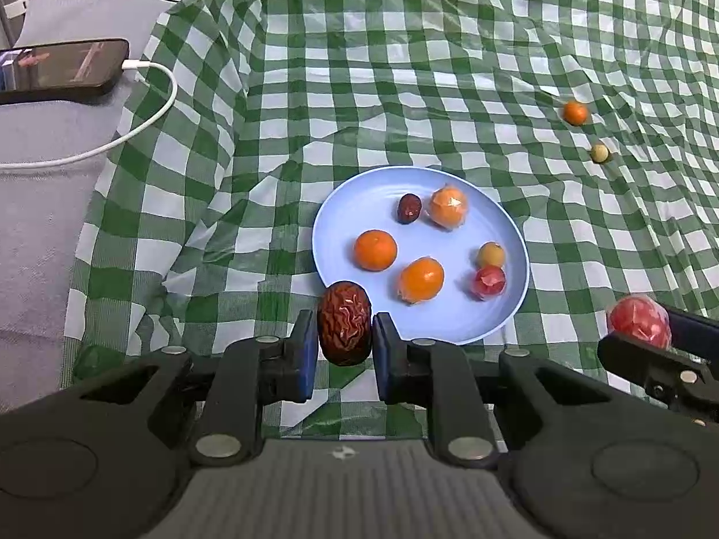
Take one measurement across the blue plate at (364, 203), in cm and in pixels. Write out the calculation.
Physical size ≈ 19.9 cm
Edge pixels: (333, 191), (514, 313)
Size in the image = sqrt((514 - 333)^2 + (313 - 191)^2) = 218 px
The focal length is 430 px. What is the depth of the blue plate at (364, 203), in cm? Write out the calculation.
Depth = focal length * physical size / size in the image = 430 * 19.9 / 218 = 39.3 cm
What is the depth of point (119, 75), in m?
0.288
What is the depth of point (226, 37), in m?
0.501
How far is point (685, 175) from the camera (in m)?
0.506
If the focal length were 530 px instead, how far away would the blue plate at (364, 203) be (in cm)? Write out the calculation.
Depth = focal length * physical size / size in the image = 530 * 19.9 / 218 = 48.4 cm
